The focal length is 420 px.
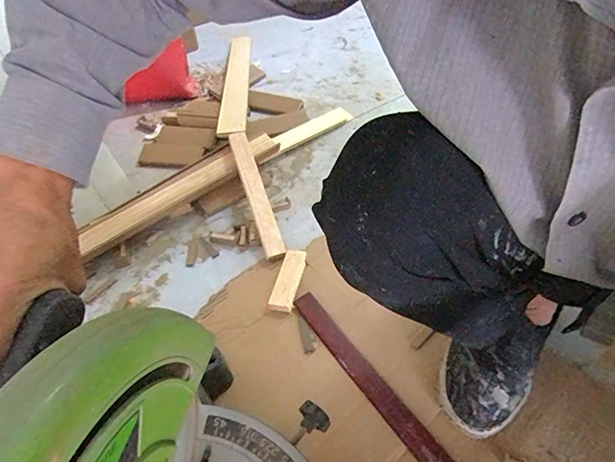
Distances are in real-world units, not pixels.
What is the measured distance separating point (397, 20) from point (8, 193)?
0.27 m

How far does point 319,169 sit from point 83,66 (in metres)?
0.58

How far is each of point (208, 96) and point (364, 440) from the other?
85.4 cm

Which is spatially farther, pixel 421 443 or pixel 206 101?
pixel 206 101

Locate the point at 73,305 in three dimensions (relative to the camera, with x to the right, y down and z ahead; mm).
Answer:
(-159, 51, 286)

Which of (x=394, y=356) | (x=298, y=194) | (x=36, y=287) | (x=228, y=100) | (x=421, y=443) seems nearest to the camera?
(x=36, y=287)

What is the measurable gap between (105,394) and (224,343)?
15.27 inches

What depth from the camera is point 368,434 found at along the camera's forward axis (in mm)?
515

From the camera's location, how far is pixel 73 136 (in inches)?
12.02

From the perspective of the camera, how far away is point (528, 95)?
0.744 feet

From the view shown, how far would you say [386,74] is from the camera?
1057 mm

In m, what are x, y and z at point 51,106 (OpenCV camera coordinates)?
(-0.179, -0.087, 0.295)

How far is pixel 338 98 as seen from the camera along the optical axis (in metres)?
1.02

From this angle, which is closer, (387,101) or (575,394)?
(575,394)

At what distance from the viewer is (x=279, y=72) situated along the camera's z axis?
3.639ft

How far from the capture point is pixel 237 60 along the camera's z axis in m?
1.10

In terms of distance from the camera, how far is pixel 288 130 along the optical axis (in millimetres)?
884

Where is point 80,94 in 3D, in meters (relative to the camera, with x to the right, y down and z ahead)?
(-0.166, -0.100, 0.308)

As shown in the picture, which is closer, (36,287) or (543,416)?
(36,287)

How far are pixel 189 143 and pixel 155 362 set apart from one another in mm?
687

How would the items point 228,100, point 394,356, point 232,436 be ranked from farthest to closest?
point 228,100 > point 394,356 > point 232,436

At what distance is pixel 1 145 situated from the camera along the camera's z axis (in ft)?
0.92

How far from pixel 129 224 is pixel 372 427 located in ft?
1.62
